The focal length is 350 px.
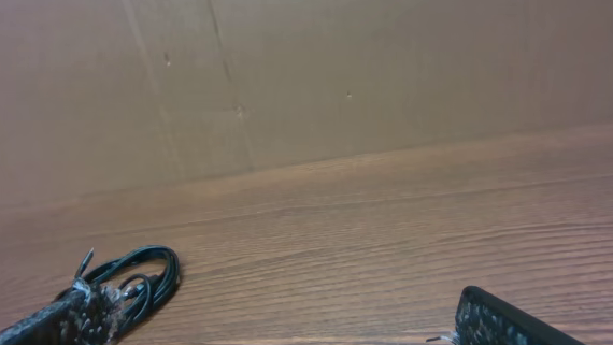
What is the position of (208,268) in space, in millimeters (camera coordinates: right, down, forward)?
(-118, 115, 413)

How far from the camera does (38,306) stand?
1.321 feet

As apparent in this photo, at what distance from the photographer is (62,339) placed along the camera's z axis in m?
0.07

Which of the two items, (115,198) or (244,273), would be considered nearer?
(244,273)

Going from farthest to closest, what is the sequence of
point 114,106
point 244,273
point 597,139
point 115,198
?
point 115,198
point 114,106
point 597,139
point 244,273

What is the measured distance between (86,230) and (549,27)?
2.565 feet

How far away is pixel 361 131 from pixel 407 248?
0.892ft

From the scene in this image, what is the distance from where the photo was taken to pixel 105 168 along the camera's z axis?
2.204 ft

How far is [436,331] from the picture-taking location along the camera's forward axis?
0.29m

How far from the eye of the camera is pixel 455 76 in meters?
0.56

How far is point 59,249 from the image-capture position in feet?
1.71

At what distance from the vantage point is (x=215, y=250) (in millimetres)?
442

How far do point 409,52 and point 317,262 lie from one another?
36.0 cm

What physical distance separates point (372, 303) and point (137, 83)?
1.741ft

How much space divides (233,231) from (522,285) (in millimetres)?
333

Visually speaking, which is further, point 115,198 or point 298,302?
point 115,198

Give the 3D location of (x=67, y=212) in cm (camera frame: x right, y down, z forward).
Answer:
(-46.3, 7.7, 64.7)

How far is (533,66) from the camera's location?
1.787 feet

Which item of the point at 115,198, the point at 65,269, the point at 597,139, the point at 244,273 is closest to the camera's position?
the point at 244,273

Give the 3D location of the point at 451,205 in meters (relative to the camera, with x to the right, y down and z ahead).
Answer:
(0.177, 0.041, 0.437)

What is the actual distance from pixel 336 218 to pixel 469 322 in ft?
1.21

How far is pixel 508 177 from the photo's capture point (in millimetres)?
471

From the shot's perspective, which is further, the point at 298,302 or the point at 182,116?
the point at 182,116
